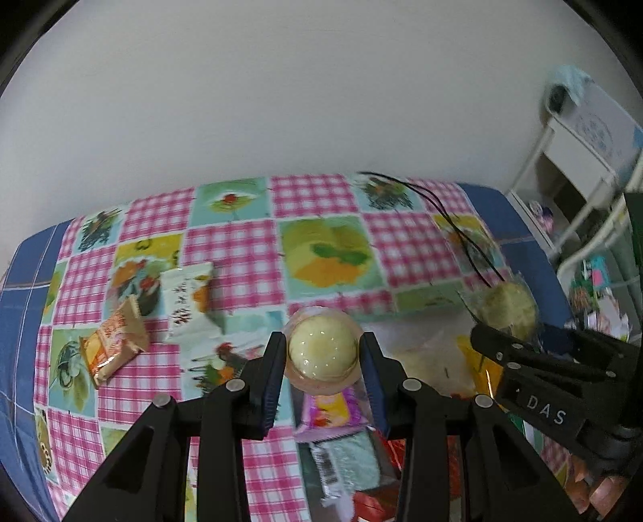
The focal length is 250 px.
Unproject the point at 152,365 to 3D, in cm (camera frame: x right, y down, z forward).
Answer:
(-18.0, 9.6, 20.7)

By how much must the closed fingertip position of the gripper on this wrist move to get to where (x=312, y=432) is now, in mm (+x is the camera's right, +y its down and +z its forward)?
(-6, 90, 38)

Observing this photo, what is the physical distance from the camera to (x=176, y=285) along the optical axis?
0.238 meters

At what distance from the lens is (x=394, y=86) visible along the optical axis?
0.292 m

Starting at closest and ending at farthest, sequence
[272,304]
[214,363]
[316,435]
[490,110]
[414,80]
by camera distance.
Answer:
1. [316,435]
2. [214,363]
3. [272,304]
4. [414,80]
5. [490,110]

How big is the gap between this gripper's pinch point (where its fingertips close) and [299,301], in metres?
0.138

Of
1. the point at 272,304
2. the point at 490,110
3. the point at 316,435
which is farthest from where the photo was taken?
the point at 490,110

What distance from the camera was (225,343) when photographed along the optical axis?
23.5cm

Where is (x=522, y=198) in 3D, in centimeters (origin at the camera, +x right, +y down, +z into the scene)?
(60.0, -22.9, 52.4)

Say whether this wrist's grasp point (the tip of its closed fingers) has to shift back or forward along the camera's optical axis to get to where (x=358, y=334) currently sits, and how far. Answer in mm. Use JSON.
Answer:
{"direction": "back", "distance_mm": 18}

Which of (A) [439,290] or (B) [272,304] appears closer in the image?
(B) [272,304]

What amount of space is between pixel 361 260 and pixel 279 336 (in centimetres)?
20.9

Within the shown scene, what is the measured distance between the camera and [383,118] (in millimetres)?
334

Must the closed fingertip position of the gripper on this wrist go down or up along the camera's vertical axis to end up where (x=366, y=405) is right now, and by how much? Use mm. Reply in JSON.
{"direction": "down", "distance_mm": 83}

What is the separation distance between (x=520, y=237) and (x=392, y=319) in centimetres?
40.8

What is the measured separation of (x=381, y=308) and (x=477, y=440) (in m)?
0.226

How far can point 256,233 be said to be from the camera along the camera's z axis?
0.307 m

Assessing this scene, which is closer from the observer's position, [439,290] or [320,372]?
[320,372]

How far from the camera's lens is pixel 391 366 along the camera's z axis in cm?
9.2

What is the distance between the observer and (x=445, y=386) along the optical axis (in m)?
0.201

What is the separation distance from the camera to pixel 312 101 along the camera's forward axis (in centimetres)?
29.4

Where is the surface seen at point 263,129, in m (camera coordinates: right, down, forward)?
(-0.083, -0.215, 0.311)

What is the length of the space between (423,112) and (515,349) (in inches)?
15.96

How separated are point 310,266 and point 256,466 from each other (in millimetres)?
225

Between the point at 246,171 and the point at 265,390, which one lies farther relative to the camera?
the point at 246,171

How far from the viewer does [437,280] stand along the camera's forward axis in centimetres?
30.3

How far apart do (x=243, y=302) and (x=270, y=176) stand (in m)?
0.219
